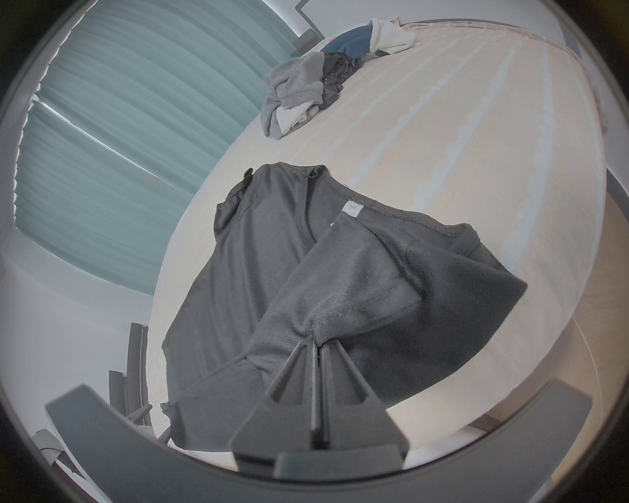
> Which would the camera see as farther away: the spot at [229, 379] or the spot at [216, 115]?
A) the spot at [229, 379]
B) the spot at [216, 115]
B) the spot at [216, 115]
> Which would the camera see as farther away: the spot at [361, 248] or the spot at [351, 202]?
A) the spot at [351, 202]
B) the spot at [361, 248]
A) the spot at [351, 202]
> Which would the camera see as farther away: the spot at [324, 125] or the spot at [399, 153]?
A) the spot at [324, 125]
B) the spot at [399, 153]
A) the spot at [324, 125]
> How far away from the viewer does the spot at [385, 164] sit?
A) 0.282 meters
B) 0.515 meters
C) 0.084 meters
D) 0.154 meters
D) 0.154 meters
> What is the direct line distance between the spot at [216, 115] and the spot at [361, 248]?
A) 1.668 meters
B) 2.351 meters
C) 1.183 meters
D) 3.314 meters
A) 1.668 meters
> Measure the straight-line distance from the spot at [399, 153] to the spot at [324, 125].
A) 0.185 meters
B) 0.105 meters
A) 0.185 meters
